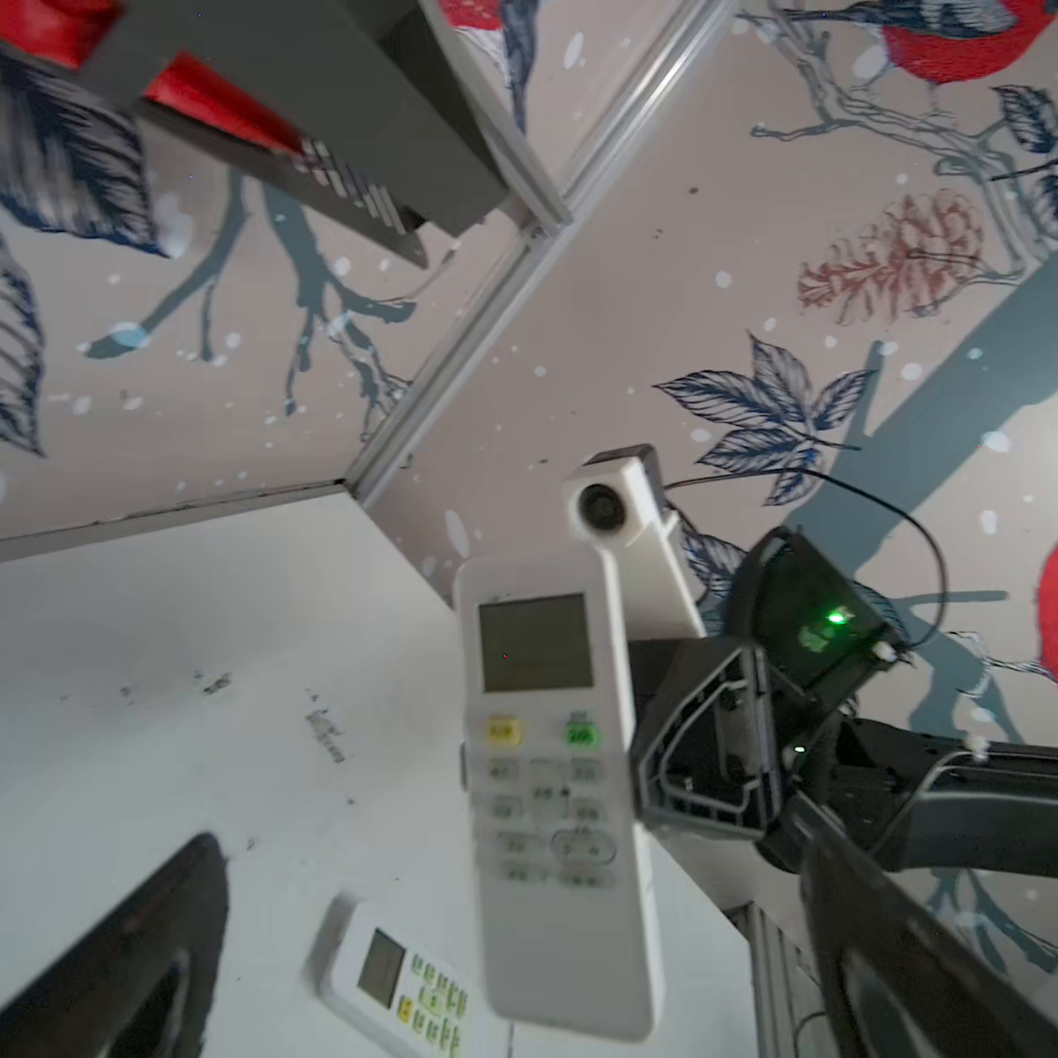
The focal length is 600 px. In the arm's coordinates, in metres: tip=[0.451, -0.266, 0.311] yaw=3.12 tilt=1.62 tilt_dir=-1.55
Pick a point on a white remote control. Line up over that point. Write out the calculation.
White remote control: pixel (558, 835)
Where the gripper would land: below the image
Gap right in the image ≈ 0.053 m
Gap up in the image ≈ 0.060 m
Image right, in the arm's axes = (cos(yaw), sin(yaw)) = (cos(3.12), sin(3.12)) = (-1.000, 0.022)
Image up, in the arm's axes = (-sin(yaw), cos(yaw)) = (-0.022, -1.000)
Move = gap right × image right + gap up × image up = 0.053 × (-1.000, 0.022) + 0.060 × (-0.022, -1.000) = (-0.054, -0.059) m
Target = tip + move = (0.451, -0.266) + (-0.054, -0.059) = (0.397, -0.325) m
Length of the move = √((-0.054)² + (-0.059)²) = 0.080 m
Lined up already (within 0.02 m)? 0.080 ≥ 0.02, so no
